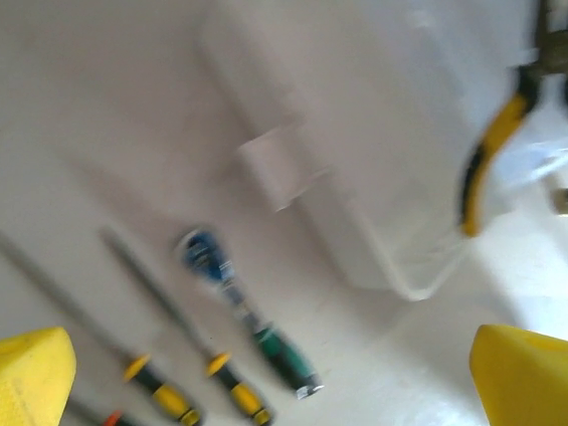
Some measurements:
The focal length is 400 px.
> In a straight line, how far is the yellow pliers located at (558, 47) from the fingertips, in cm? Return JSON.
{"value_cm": 19.2}
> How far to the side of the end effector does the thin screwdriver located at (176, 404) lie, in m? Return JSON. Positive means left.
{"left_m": 0.057}
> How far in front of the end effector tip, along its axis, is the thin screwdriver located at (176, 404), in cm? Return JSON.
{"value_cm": 9.4}
